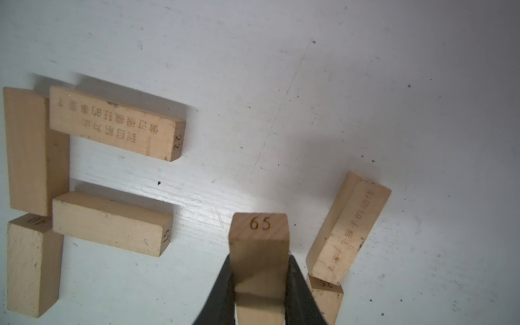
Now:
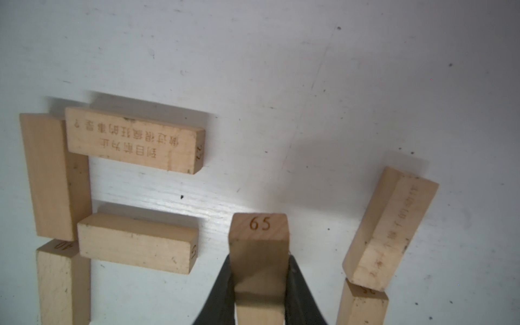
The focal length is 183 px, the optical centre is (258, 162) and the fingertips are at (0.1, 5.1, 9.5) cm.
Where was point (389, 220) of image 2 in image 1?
[347, 219]
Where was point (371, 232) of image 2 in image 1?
[331, 229]
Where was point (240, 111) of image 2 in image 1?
[219, 108]
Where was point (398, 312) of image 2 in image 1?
[354, 307]
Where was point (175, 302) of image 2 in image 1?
[145, 285]
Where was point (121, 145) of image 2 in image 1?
[102, 127]
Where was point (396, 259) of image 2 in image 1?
[351, 256]
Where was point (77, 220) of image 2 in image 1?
[53, 196]
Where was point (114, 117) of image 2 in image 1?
[98, 100]
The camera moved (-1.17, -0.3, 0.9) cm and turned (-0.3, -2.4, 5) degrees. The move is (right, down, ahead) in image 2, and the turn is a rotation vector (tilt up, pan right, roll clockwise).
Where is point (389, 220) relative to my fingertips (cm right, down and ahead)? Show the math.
Same point in image 1: (347, 219)
Lens distortion: small
Corrected for the turn = (347, 219) rotated by (0.3, 2.4, -5) degrees = (361, 211)
Disparity in x = 361 - 389 = -28 px
Pixels from centre = 361 - 258 = 103 px
Depth = (focal length * move right - pixels from centre * move ahead) / disparity = (183 * (-1.17) - 103 * 0.9) / (-28) = (-214.11 - 92.7) / (-28) = -306.81 / (-28) = 11.0 cm
Right of the camera ≈ 7.9 cm
Down from the camera ≈ 3.3 cm
Offset = (right, down, depth) - fingertips = (7.9, 3.3, 11.0) - (0.1, 5.1, 9.5) = (7.8, -1.8, 1.5) cm
Would closing now pinch that exact spot? no
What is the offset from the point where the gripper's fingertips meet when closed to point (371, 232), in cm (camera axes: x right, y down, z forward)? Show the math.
Same point in image 1: (331, 229)
Lens distortion: small
Corrected for the turn = (331, 229) rotated by (0.3, 2.4, -5) degrees = (346, 222)
Disparity in x = 346 - 371 = -25 px
Pixels from centre = 346 - 258 = 88 px
Depth = (focal length * move right - pixels from centre * move ahead) / disparity = (183 * (-1.17) - 88 * 0.9) / (-25) = (-214.11 - 79.2) / (-25) = -293.31 / (-25) = 11.7 cm
Right of the camera ≈ 7.2 cm
Down from the camera ≈ 4.2 cm
Offset = (right, down, depth) - fingertips = (7.2, 4.2, 11.7) - (0.1, 5.1, 9.5) = (7.1, -0.9, 2.2) cm
Would closing now pinch that exact spot? no
